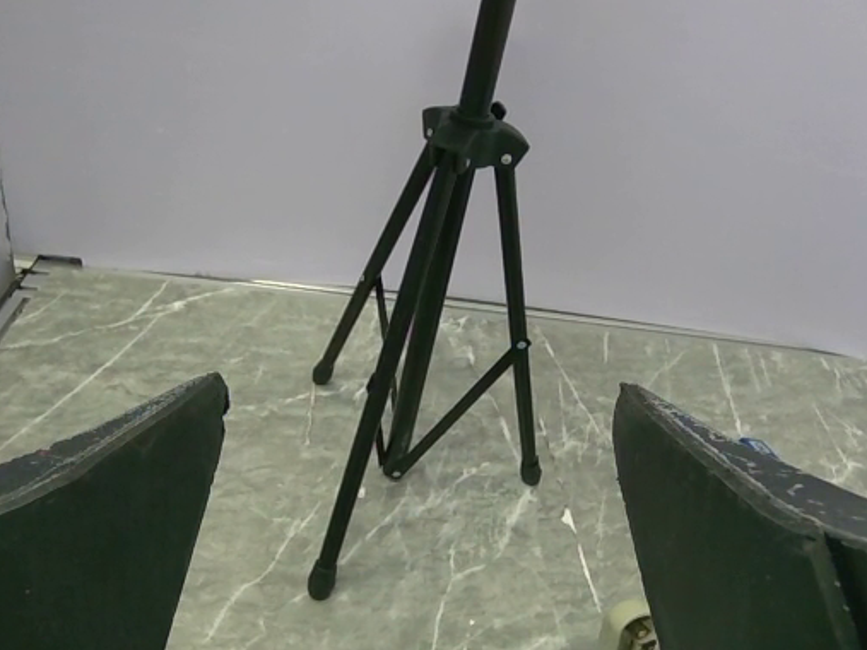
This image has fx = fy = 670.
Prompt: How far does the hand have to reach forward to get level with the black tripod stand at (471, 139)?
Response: 239 mm

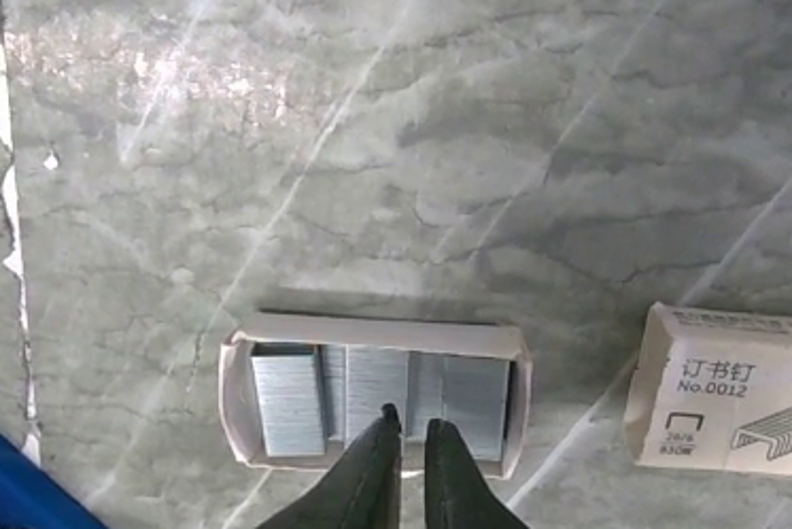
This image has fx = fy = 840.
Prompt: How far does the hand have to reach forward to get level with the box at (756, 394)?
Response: 11 mm

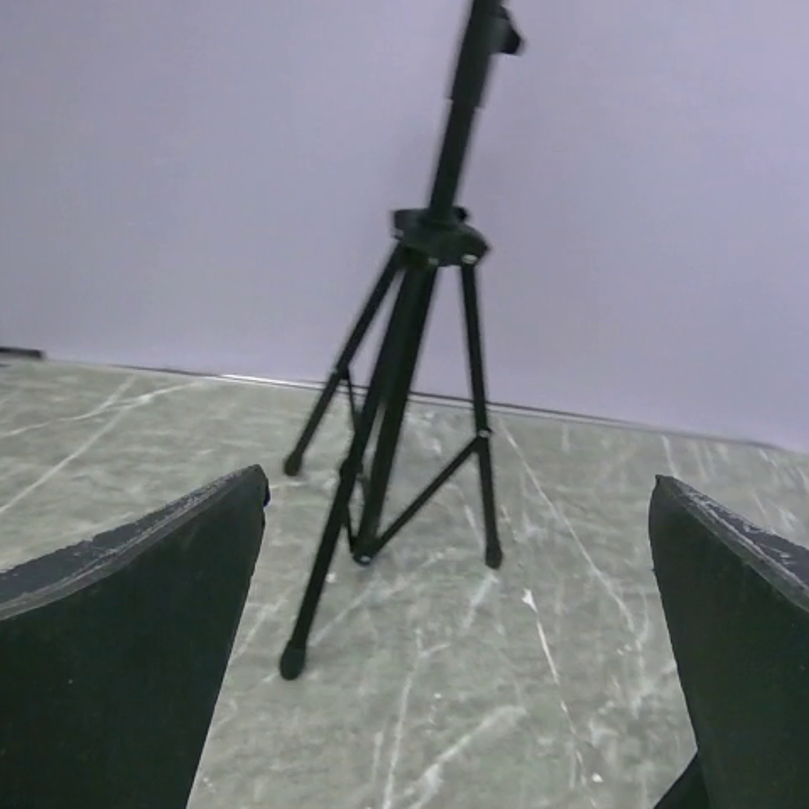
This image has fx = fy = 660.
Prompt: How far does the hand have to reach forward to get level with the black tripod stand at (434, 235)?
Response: 258 mm

